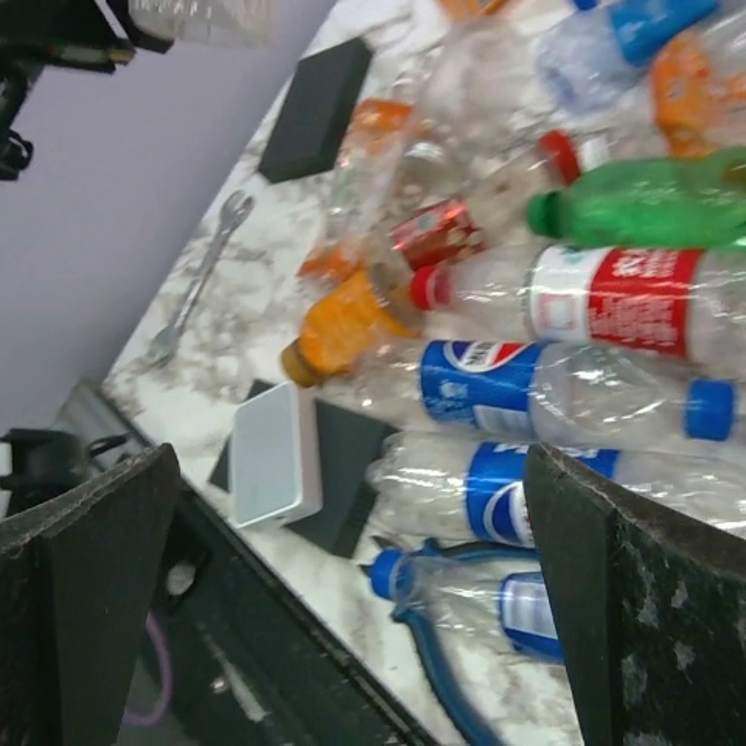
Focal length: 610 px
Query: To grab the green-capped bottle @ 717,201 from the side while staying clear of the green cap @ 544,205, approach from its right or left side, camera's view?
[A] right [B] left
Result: A
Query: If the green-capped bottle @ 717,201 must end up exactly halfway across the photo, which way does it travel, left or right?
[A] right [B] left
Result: B
